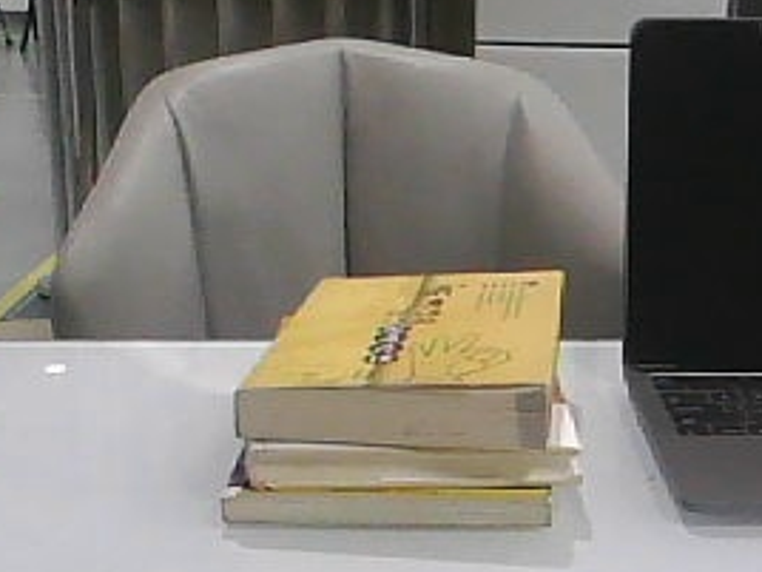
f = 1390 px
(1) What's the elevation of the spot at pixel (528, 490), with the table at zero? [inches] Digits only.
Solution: 0.7
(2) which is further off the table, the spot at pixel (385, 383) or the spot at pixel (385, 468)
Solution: spot at pixel (385, 383)
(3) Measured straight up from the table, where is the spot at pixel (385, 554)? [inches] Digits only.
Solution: 0.0
